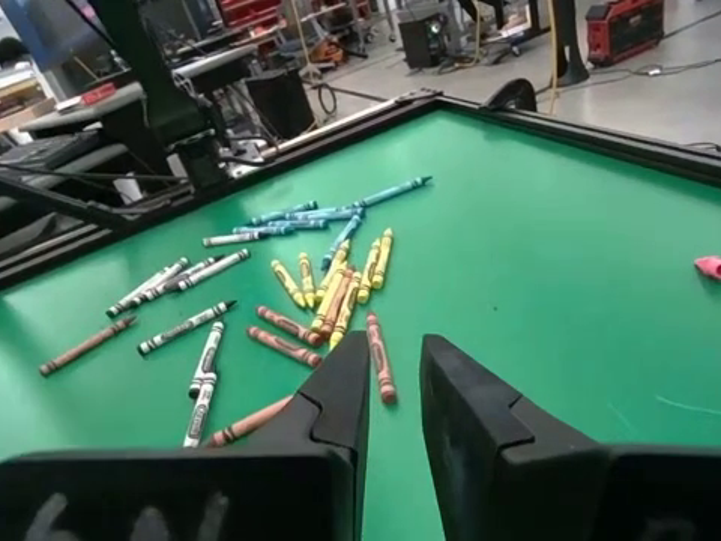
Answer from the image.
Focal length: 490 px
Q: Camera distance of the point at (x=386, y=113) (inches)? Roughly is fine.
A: 32
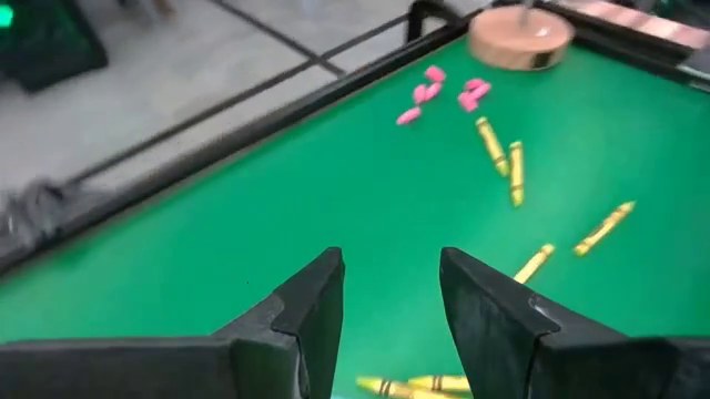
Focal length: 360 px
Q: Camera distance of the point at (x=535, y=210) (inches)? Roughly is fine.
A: 14
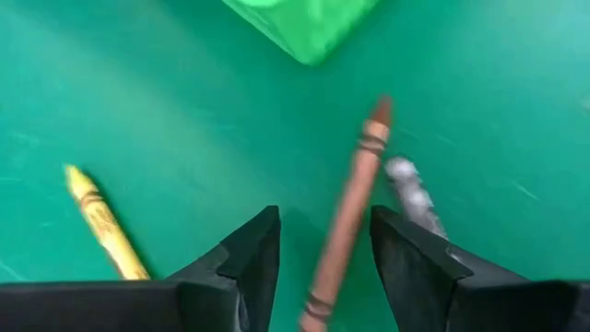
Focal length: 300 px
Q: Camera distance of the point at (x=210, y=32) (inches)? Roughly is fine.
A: 6
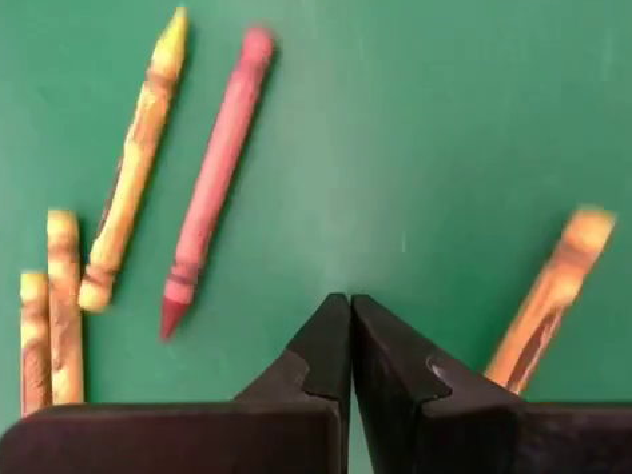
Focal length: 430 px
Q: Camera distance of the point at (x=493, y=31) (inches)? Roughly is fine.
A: 4
